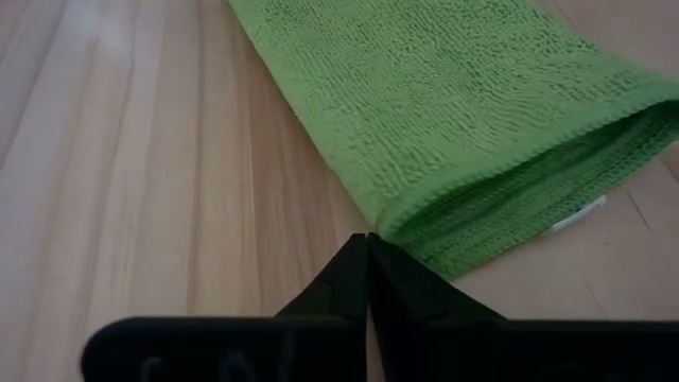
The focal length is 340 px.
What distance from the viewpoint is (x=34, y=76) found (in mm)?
139

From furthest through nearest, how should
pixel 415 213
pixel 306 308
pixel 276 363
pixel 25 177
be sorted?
pixel 25 177 > pixel 415 213 > pixel 306 308 > pixel 276 363

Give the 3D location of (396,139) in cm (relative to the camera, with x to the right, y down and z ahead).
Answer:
(1.7, -1.7, 10.8)

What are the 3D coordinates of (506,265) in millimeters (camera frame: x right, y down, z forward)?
(50, 22, 105)

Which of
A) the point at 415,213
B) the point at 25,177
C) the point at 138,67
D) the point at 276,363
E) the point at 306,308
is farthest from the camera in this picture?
the point at 138,67

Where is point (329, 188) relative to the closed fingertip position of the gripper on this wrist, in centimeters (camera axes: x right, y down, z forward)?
(-1.5, -2.1, 1.0)

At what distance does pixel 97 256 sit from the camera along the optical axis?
10.3 cm

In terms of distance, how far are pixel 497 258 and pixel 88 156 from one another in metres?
0.142

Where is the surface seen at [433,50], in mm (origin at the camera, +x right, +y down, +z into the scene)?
(35, -55, 130)

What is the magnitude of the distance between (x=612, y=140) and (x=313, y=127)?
9.7cm

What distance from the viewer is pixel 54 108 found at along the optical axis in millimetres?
131

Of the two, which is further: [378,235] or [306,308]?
[378,235]

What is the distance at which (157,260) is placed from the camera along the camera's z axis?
103mm

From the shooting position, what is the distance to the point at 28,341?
0.301 feet

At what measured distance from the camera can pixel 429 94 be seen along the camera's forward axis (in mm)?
119

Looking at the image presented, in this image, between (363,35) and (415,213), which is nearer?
(415,213)

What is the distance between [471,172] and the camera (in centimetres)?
9.6

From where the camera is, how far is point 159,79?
5.46 inches

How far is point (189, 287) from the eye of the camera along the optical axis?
9.9 cm

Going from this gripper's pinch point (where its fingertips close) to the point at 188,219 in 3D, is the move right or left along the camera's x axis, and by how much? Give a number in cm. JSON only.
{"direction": "left", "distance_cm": 5.9}

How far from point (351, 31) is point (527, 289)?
0.113 m

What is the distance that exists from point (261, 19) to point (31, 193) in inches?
4.11

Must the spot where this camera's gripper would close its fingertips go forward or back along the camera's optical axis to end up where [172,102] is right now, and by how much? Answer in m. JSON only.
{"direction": "forward", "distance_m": 0.023}

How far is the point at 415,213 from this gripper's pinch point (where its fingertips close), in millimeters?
23

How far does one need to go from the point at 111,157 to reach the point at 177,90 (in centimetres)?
3.6

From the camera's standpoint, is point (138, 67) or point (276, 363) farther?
point (138, 67)

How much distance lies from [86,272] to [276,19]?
0.115 meters
